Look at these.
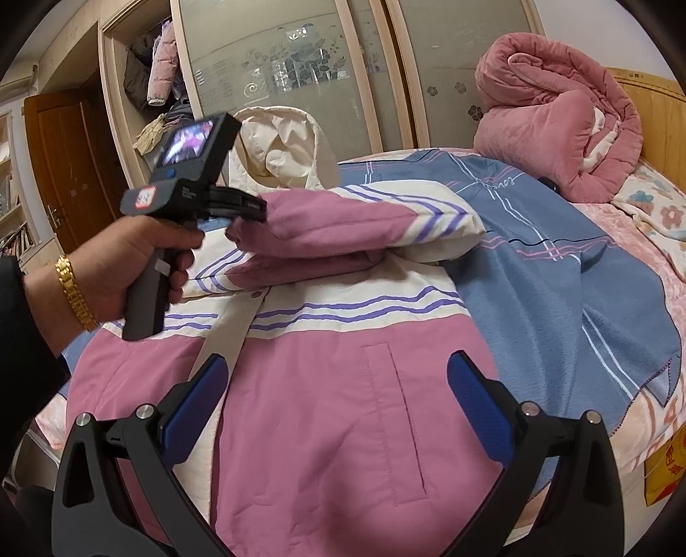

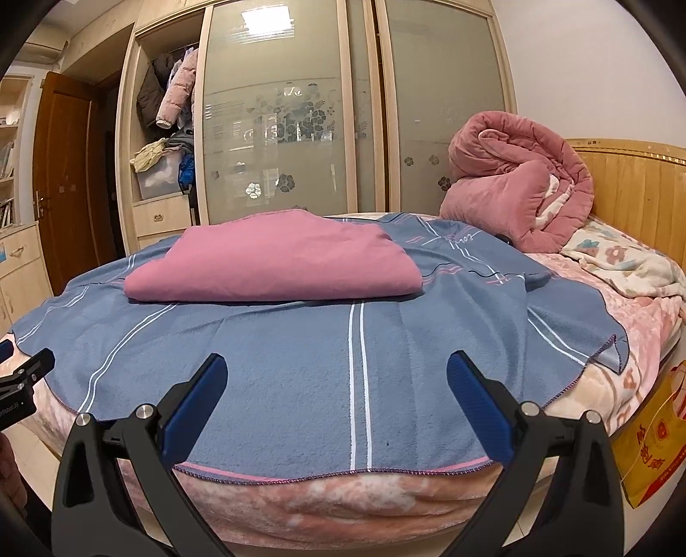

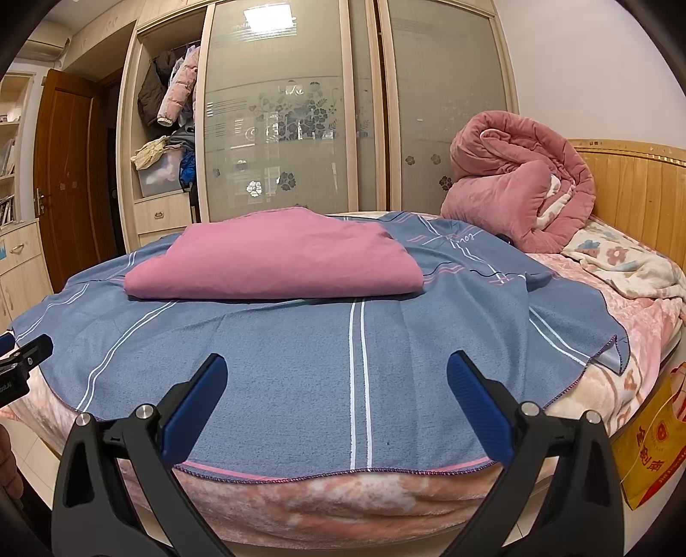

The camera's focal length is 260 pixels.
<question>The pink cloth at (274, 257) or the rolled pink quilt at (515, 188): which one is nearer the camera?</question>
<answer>pink cloth</answer>
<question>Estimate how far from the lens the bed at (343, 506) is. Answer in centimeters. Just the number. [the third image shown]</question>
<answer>15.6</answer>
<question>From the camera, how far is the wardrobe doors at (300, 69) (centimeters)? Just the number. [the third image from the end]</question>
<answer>86.9</answer>
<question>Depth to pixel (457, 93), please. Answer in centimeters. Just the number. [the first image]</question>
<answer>88.9</answer>
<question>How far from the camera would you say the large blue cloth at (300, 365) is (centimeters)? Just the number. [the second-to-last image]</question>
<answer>26.0</answer>
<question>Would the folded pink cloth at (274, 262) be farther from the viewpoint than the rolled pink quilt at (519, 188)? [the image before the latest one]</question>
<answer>No.</answer>
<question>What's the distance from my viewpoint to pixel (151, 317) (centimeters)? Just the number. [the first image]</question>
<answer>16.7</answer>
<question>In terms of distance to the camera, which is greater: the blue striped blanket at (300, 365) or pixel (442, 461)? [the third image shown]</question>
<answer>blue striped blanket at (300, 365)</answer>
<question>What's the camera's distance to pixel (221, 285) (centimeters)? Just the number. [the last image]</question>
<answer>37.3</answer>
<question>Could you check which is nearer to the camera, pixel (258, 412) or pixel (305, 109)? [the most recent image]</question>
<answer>pixel (258, 412)</answer>
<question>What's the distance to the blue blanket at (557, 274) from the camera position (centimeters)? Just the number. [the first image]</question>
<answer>23.2</answer>
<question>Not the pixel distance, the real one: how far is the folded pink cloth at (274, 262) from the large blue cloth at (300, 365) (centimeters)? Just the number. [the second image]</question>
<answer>17.6</answer>
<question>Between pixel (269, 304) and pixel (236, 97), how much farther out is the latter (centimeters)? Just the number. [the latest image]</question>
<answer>67.5</answer>
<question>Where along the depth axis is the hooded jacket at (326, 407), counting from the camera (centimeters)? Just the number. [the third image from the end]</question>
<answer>19.0</answer>
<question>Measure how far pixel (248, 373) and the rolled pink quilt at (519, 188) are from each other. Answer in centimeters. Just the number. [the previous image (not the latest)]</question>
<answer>86.8</answer>
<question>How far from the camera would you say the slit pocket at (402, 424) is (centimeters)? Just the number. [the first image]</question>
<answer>16.7</answer>
